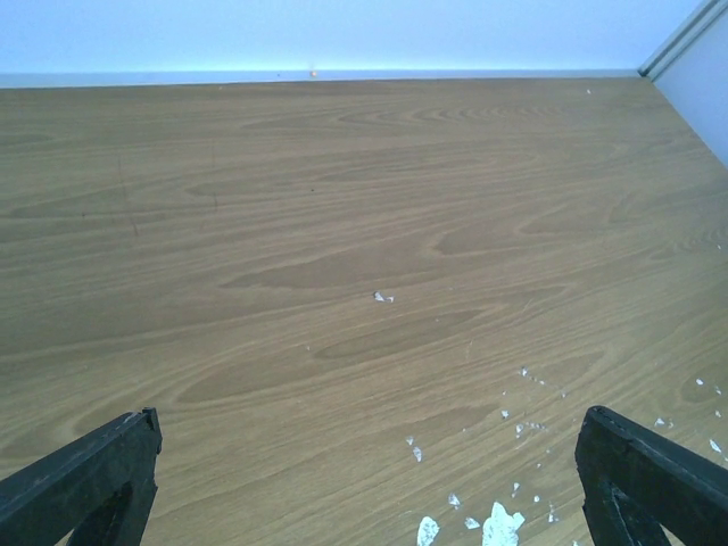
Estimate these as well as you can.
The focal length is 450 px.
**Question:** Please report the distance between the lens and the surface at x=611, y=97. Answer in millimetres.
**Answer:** The camera is 666 mm from the surface at x=611, y=97.

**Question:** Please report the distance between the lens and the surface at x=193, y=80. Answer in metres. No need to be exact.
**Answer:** The depth is 0.44 m.

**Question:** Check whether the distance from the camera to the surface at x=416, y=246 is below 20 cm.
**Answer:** no

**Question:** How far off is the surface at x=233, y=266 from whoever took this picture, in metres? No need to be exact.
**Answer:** Depth: 0.35 m.

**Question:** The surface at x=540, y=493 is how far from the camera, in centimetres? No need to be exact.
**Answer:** It's about 33 cm away.

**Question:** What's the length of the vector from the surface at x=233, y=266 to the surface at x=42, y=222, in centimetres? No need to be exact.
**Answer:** Roughly 14 cm.

